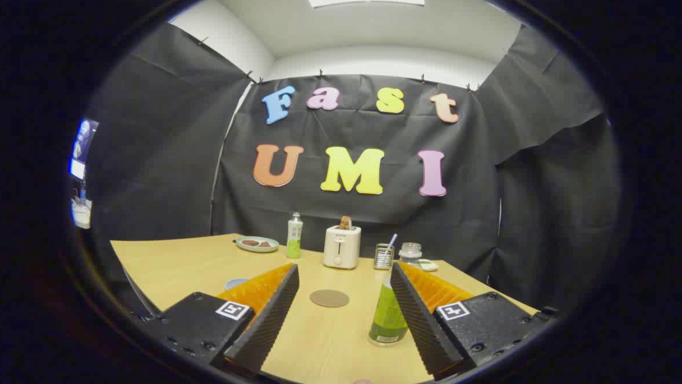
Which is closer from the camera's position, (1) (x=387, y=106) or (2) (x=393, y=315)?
(2) (x=393, y=315)

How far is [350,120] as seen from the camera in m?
1.087

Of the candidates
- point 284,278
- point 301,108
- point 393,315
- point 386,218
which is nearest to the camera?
point 284,278

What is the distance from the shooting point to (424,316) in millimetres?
65

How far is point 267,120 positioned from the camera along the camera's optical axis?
1173 mm

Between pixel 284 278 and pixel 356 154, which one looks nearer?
pixel 284 278

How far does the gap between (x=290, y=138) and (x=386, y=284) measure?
112.1 centimetres

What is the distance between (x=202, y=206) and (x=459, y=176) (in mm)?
1623

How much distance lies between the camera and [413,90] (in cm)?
107.3

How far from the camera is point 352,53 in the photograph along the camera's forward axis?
53.68 inches

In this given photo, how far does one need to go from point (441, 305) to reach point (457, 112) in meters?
1.327

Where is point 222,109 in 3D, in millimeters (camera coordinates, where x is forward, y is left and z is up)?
(1065, 927, 724)

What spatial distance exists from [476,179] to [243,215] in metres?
1.398

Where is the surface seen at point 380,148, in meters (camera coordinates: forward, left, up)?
(1.030, -0.227, 0.288)

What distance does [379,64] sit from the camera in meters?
1.250

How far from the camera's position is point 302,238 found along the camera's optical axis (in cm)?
97.5

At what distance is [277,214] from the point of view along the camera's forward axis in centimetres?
101.7

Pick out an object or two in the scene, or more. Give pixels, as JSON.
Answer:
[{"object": "pale wooden table", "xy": [169, 256]}]
